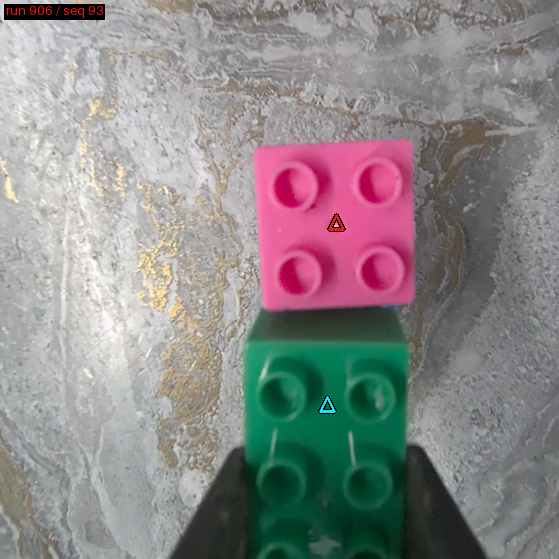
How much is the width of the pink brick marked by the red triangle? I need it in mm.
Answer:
31
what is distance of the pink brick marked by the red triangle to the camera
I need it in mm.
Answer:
87
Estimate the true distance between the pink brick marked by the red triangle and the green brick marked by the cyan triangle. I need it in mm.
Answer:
32
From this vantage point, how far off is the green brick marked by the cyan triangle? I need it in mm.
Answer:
80
